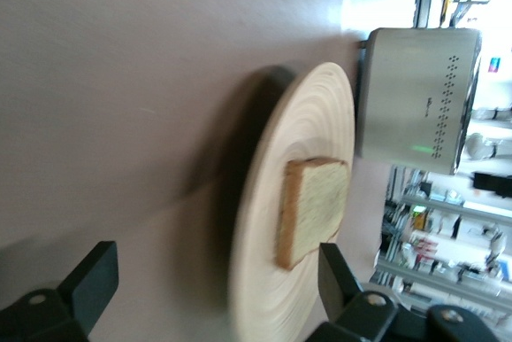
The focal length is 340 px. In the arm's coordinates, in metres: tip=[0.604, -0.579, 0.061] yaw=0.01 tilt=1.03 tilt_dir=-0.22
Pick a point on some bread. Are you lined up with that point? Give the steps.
Bread: pixel (317, 182)
Going straight down, the gripper lands at: (127, 226)
Gap right in the image ~ 0.187 m
Gap up in the image ~ -0.036 m, ignoring height (the point only appears above the landing spot because of the viewpoint)
Image right, in the arm's axes = (cos(yaw), sin(yaw)) = (cos(0.01), sin(0.01)) = (1.000, 0.010)
Image up, in the arm's axes = (-sin(yaw), cos(yaw)) = (-0.010, 1.000)
Move = gap right * image right + gap up * image up = 0.187 * (1.000, 0.010) + (-0.036) * (-0.010, 1.000) = (0.187, -0.034) m
New position = tip + move = (0.604, -0.579) + (0.187, -0.034) = (0.791, -0.613) m
Length of the move = sqrt(0.187**2 + (-0.034)**2) = 0.190 m
Lined up (within 0.02 m)? 0.190 >= 0.02, so no
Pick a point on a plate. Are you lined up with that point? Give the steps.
Plate: pixel (310, 124)
Going straight down, the gripper lands at: (127, 226)
Gap right in the image ~ 0.203 m
Gap up in the image ~ 0.018 m
Image right, in the arm's axes = (cos(yaw), sin(yaw)) = (cos(0.01), sin(0.01)) = (1.000, 0.010)
Image up, in the arm's axes = (-sin(yaw), cos(yaw)) = (-0.010, 1.000)
Move = gap right * image right + gap up * image up = 0.203 * (1.000, 0.010) + 0.018 * (-0.010, 1.000) = (0.203, 0.020) m
New position = tip + move = (0.604, -0.579) + (0.203, 0.020) = (0.807, -0.559) m
Length of the move = sqrt(0.203**2 + 0.020**2) = 0.204 m
Lined up (within 0.02 m)? 0.204 >= 0.02, so no
